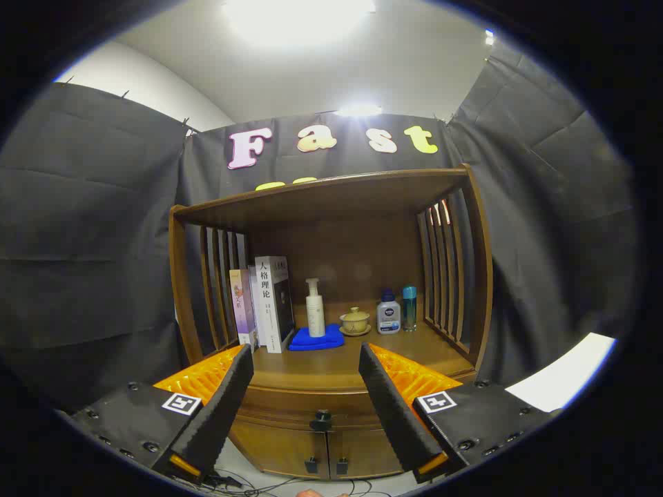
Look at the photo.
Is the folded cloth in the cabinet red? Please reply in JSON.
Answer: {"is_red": false, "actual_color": "blue"}
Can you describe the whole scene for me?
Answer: A wooden cabinet with an open shelf stands in front of dark grey curtains, holding books, a pump bottle on a folded blue cloth, a lidded bowl and a couple of other bottles. Colorful letters spelling "Fast" hang above it, and bright lights shine from the ceiling. Two dark gripper fingers with orange parts and number labels reach in from the bottom.
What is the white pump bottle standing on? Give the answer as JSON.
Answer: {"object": "white pump bottle", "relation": "on", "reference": "folded cloth"}
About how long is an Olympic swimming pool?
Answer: 50 metres
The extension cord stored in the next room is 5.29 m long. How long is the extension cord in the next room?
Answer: The extension cord is 5.29 m long.
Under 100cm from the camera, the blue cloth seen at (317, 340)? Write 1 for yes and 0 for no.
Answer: 1
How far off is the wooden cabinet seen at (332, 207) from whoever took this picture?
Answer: 49.2cm.
